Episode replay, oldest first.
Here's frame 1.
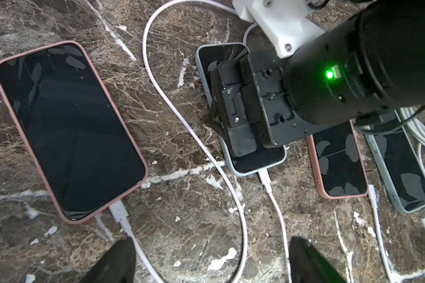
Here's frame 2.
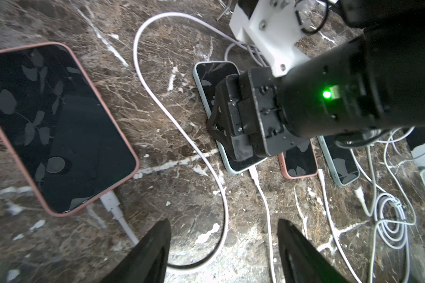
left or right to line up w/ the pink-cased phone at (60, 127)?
left
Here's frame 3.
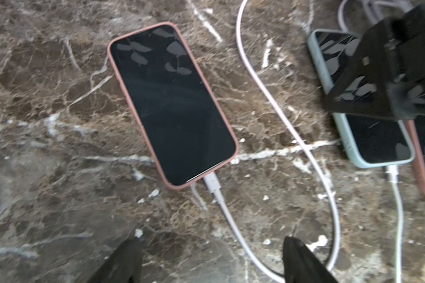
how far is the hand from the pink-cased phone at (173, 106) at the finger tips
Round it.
It measures 13 centimeters.
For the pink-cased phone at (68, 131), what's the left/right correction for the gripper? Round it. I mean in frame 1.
12 centimeters to the left, roughly.
